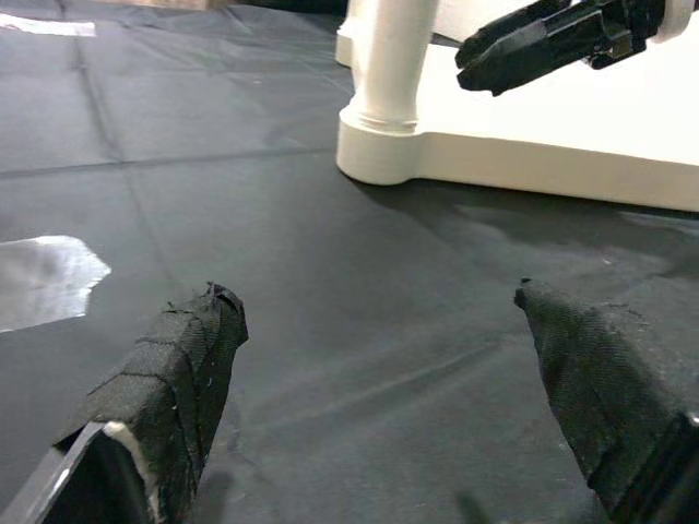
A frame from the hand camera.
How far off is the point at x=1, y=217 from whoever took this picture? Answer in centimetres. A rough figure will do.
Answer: About 19 cm.
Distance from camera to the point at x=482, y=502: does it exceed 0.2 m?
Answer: no
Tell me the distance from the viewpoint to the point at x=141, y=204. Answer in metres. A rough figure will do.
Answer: The point at x=141, y=204 sits about 0.21 m away.
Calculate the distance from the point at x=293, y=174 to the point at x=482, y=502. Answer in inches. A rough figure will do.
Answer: Approximately 8 in.
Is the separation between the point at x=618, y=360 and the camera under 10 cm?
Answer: yes
